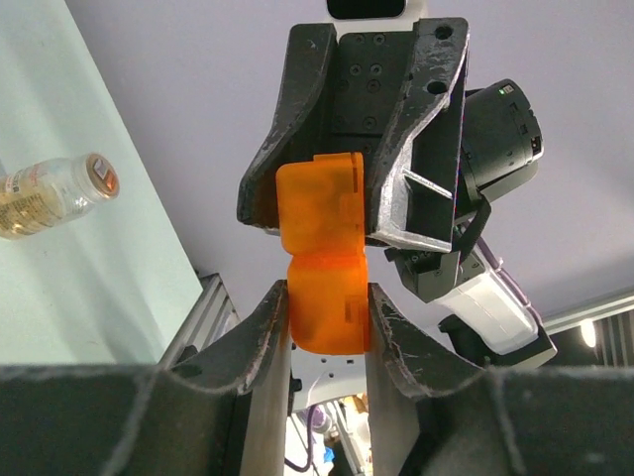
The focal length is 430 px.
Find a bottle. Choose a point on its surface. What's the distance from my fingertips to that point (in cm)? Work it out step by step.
Where the fingertips would meet: pixel (332, 293), depth ≈ 14.9 cm
Bottle: pixel (35, 198), depth ≈ 32.3 cm
Ahead = object depth - fingertip depth = 32.3 - 14.9 = 17.4 cm
Right of the fingertips ≈ -23.0 cm
Down from the fingertips ≈ -4.9 cm
Distance = √(ahead² + right² + down²) = √(17.4² + (-23.0)² + (-4.9)²) = 29.3 cm
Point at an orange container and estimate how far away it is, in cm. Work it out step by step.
Position in the image: (320, 183)
Edge pixels: (293, 256), (363, 253)
Apparent size = √((363 - 293)² + (256 - 253)²) = 70 px
Real size ≈ 2.0 cm
Depth = focal length × real size / apparent size = 430 × 2.0 / 70 = 12.3 cm
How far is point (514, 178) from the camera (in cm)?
28.7
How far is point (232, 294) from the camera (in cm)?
79.8
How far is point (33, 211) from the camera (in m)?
0.33
